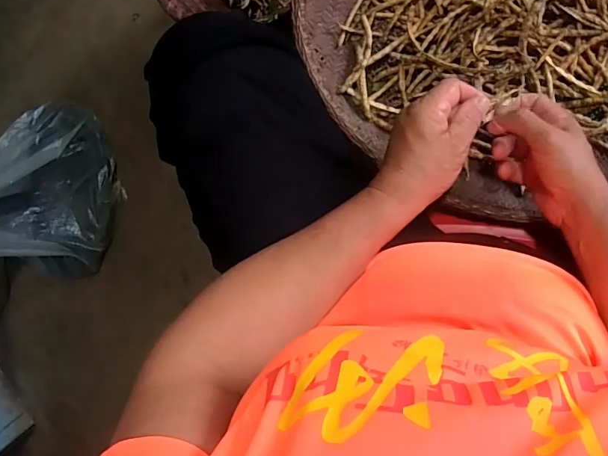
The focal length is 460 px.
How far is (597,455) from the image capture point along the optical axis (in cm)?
15.3

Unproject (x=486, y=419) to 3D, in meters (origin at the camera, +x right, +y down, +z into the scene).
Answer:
(0.080, 0.087, 0.182)

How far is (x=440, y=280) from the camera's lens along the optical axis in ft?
1.060

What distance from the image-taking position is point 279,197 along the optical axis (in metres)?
0.405

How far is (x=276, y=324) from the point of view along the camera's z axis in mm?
324

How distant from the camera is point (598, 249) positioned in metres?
0.301

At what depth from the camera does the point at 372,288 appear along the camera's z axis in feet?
1.126

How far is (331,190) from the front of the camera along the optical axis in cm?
39.7

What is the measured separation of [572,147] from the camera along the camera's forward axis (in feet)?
1.033

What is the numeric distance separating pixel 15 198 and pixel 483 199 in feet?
3.020

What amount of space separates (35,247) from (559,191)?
0.959 metres

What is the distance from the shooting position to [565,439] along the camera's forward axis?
0.543ft

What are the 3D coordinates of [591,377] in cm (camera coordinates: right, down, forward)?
(14.8, 7.8, 19.6)

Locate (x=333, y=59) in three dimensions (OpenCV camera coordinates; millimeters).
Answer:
(24, -180, 468)
